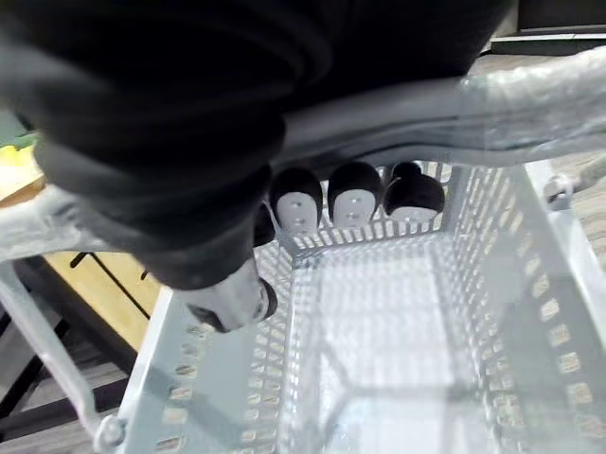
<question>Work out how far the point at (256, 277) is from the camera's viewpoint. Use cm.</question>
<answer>8.4 centimetres.</answer>
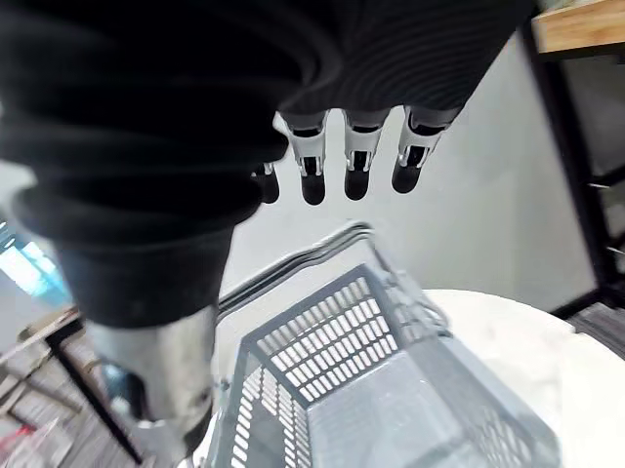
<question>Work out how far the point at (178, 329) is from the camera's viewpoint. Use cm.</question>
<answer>6.6 centimetres.</answer>
